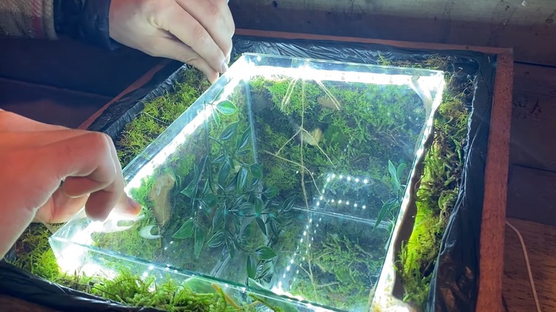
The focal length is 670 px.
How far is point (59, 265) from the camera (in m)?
0.725
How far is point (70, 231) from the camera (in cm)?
72.2
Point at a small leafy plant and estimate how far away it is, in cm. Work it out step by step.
Position in the image: (233, 201)
Endpoints: (216, 105), (250, 278)
Span in pixels = √((250 − 216)² + (278 − 105)²) = 176 px
True span ≈ 24.0 cm
Distance from the camera = focal length × true span / span in pixels = 670 × 24.0 / 176 = 91.4 cm
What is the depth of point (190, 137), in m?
0.895
